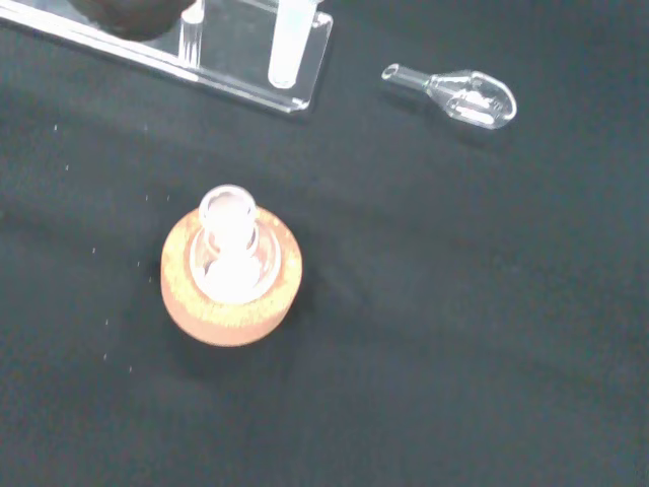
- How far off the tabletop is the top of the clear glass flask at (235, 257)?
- 90 mm.
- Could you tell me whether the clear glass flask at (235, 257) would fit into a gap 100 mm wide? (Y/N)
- Y.
